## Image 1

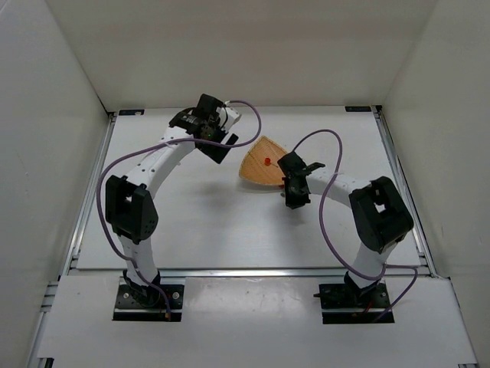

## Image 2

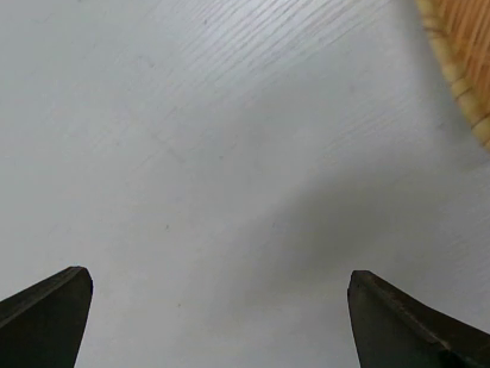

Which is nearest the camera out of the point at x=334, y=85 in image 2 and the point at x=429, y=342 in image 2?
point at x=429, y=342 in image 2
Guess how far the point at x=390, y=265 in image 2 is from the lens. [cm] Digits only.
29.7
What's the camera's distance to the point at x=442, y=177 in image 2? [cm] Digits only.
27.8
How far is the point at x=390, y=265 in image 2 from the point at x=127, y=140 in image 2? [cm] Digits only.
19.1
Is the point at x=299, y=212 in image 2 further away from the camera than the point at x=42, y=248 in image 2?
Nope
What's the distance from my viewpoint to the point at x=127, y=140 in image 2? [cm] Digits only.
31.6
